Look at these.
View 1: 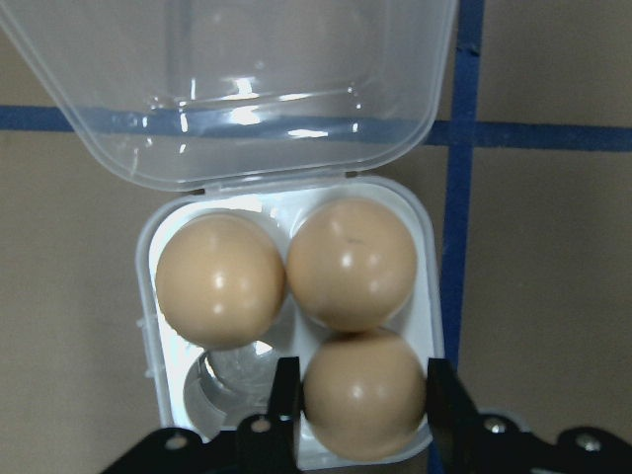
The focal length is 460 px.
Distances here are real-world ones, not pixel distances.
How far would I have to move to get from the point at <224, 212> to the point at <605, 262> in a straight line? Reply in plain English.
Best guess: 15.7 cm.
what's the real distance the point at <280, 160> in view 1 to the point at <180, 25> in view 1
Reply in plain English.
Best guess: 6.5 cm.
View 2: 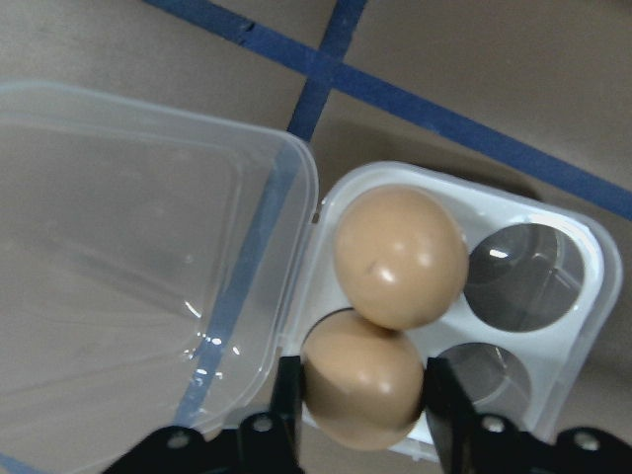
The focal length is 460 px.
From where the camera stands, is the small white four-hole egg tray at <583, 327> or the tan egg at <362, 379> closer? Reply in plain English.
the tan egg
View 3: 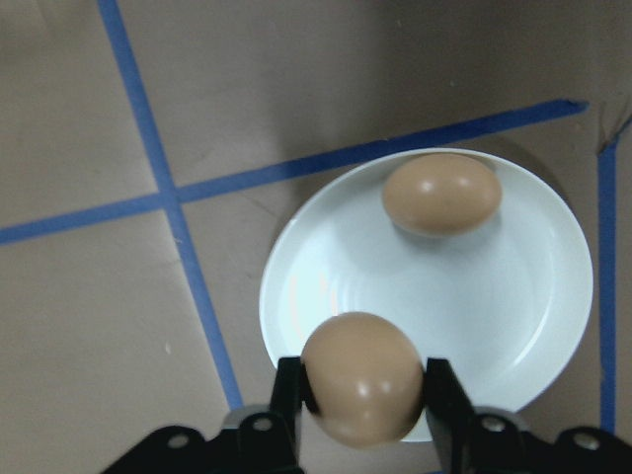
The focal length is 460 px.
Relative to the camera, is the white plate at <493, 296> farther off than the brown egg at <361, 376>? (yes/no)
yes
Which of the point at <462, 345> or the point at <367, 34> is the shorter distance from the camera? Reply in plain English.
It's the point at <367, 34>.
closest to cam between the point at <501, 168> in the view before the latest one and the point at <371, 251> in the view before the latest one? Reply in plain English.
The nearer one is the point at <371, 251> in the view before the latest one.
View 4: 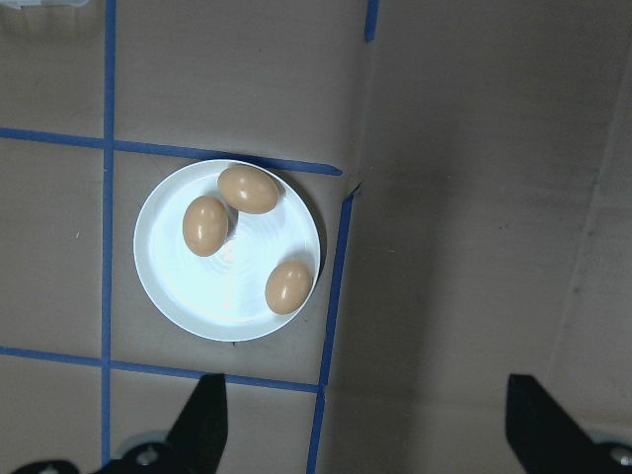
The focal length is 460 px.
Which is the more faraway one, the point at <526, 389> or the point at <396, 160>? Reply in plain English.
The point at <396, 160> is the more distant one.
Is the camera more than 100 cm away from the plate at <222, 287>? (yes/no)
no
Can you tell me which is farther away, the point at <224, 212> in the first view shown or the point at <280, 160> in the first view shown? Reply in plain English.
The farther one is the point at <280, 160> in the first view shown.
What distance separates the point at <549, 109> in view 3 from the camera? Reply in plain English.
Maybe 23.8 cm.
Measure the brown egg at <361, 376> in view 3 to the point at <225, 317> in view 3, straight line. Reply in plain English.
I get 15.7 cm.
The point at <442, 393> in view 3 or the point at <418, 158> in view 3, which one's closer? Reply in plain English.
The point at <442, 393> in view 3 is closest.
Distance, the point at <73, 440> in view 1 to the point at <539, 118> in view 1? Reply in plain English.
It's about 24.0 cm.
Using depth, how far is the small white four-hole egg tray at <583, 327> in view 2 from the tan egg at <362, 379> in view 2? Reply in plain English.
Best guess: 8.2 cm.
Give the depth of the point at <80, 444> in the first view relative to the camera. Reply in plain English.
19.9 cm.
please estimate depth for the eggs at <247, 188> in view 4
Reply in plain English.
The eggs at <247, 188> in view 4 sits about 41.2 cm away.
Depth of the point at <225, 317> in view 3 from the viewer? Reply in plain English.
It's about 27.9 cm away.
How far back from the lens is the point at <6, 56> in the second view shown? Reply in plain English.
I'd estimate 17.8 cm.
